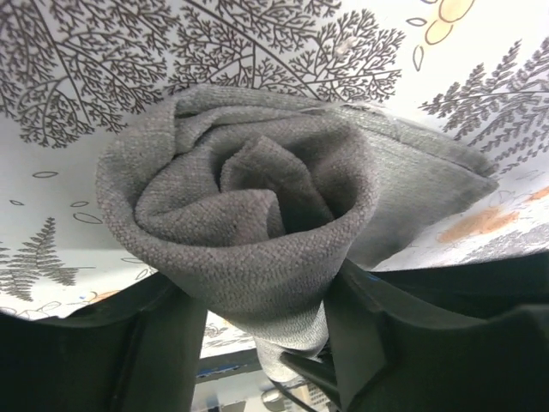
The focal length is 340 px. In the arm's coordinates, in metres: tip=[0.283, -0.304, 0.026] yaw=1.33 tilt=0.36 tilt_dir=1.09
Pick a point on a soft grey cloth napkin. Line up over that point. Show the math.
Soft grey cloth napkin: at (243, 193)
Where the gripper would land: (264, 249)
Offset right in the image ~ -0.010 m
Offset up in the image ~ 0.063 m
Image right, in the arm's axes = (cos(yaw), sin(yaw)) = (cos(1.33), sin(1.33)) = (0.238, 0.971)
Image up, in the arm's axes = (-sin(yaw), cos(yaw)) = (-0.971, 0.238)
Move = offset right * image right + offset up * image up = -0.010 * (0.238, 0.971) + 0.063 * (-0.971, 0.238) = (-0.064, 0.005) m
New position = tip + move = (0.283, -0.304) + (-0.064, 0.005) = (0.219, -0.299) m
Length of the move = sqrt((-0.064)**2 + 0.005**2) = 0.064 m
Already lined up (within 0.02 m)? 0.064 >= 0.02, so no
